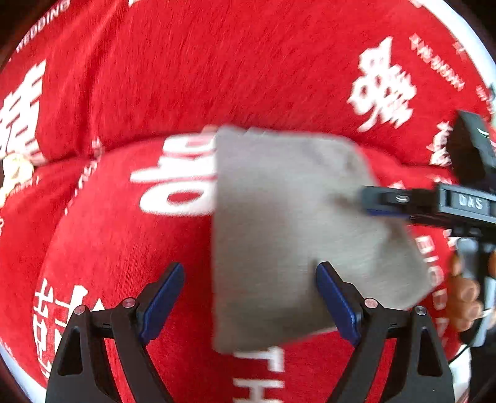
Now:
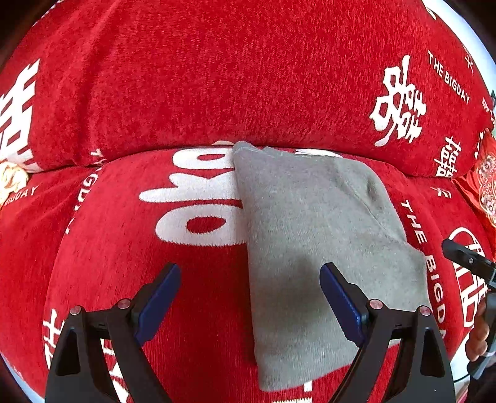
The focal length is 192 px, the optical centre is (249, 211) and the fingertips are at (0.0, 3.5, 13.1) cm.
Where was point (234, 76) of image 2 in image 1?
[214, 68]
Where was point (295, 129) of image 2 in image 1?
[275, 114]
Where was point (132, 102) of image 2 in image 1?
[127, 96]
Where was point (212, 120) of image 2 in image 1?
[196, 108]
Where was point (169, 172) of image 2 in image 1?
[158, 155]
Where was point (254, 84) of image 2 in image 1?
[233, 74]
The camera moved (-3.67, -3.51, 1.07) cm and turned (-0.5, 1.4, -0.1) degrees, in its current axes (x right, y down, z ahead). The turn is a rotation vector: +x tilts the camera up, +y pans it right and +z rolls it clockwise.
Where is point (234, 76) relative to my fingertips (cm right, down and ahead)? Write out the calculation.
In image 1: (214, 68)
Lens distortion: too large to triangulate
Depth ≈ 20.3 cm
Right of the camera ≈ -1.9 cm
Down from the camera ≈ -17.5 cm
From the fingertips = (right, down, depth) - fingertips = (-1.9, -17.5, 20.3) - (0.0, 3.5, 13.1) = (-1.9, -21.0, 7.2) cm
Between the fingers? no
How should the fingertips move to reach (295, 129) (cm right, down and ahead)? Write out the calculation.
In image 1: (275, 114)
Lens distortion: too large to triangulate
Depth ≈ 27.9 cm
Right of the camera ≈ 7.3 cm
Down from the camera ≈ -13.1 cm
From the fingertips = (right, down, depth) - fingertips = (7.3, -13.1, 27.9) - (0.0, 3.5, 13.1) = (7.3, -16.6, 14.8) cm
Between the fingers? no
